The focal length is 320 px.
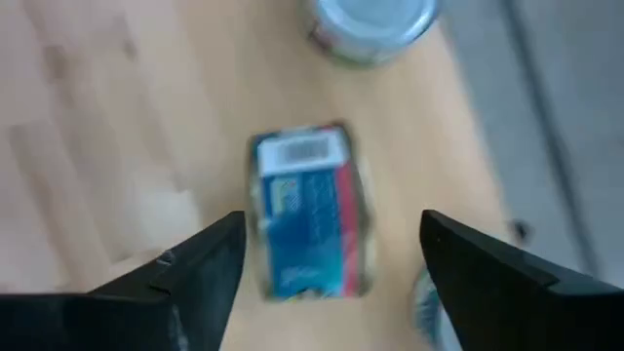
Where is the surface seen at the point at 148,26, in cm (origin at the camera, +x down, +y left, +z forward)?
(-15.1, 16.4, 32.1)

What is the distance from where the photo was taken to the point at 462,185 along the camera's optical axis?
0.722 ft

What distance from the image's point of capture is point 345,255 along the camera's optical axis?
12.4 centimetres

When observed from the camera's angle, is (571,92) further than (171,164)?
Yes

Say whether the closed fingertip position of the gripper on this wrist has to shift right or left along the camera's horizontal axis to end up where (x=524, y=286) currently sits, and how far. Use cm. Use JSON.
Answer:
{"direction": "right", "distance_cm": 3.2}

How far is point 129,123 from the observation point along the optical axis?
0.315 meters

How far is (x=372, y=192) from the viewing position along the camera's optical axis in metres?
0.207

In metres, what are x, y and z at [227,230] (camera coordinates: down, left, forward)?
(0.015, 0.023, 0.087)

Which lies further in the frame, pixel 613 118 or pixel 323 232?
pixel 613 118

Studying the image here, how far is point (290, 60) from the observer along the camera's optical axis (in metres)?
0.199

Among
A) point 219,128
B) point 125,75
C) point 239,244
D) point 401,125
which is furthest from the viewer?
point 125,75

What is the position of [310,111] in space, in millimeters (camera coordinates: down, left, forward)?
(-40, 0, 200)

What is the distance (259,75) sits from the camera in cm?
19.5

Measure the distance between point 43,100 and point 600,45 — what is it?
2087 millimetres

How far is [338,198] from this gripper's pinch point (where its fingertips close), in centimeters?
1.8

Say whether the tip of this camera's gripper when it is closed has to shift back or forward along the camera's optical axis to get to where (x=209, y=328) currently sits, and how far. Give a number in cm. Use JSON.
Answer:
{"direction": "back", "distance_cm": 3.4}

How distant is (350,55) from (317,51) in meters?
0.025

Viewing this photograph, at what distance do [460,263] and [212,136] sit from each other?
0.150m

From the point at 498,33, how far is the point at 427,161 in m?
1.531

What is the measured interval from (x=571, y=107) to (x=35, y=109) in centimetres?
188.9

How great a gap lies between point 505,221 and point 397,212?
0.281ft

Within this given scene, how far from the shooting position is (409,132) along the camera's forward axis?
0.213 meters

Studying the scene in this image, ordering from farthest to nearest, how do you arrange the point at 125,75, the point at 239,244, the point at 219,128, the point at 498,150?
the point at 498,150, the point at 125,75, the point at 219,128, the point at 239,244

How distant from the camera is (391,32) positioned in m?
0.179

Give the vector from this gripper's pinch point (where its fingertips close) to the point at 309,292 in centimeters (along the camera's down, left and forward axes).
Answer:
(2.8, 1.1, 1.6)

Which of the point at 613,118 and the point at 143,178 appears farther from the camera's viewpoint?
the point at 613,118

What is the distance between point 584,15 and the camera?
58.16 inches
